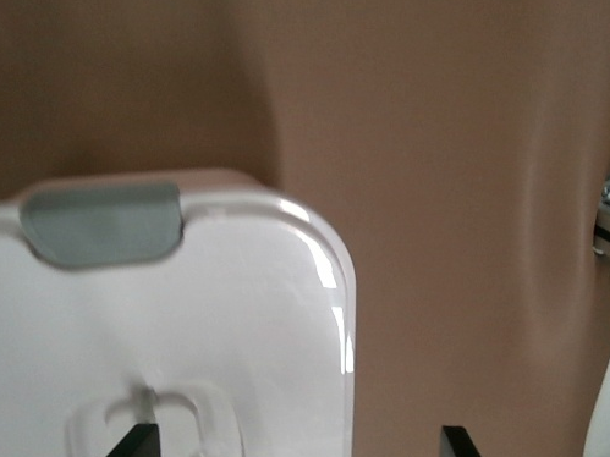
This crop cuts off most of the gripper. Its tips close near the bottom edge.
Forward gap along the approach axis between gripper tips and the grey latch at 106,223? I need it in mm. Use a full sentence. Moving straight along its axis, the tool tip reaches the level of the grey latch at 106,223 after 47 millimetres.
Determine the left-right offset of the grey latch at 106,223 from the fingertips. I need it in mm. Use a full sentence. The side offset from the fingertips to the grey latch at 106,223 works out to 87 millimetres to the left.
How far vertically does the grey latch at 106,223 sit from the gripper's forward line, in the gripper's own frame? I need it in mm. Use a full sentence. The up/down offset of the grey latch at 106,223 from the tool axis, in the gripper's own frame, is 80 millimetres up.
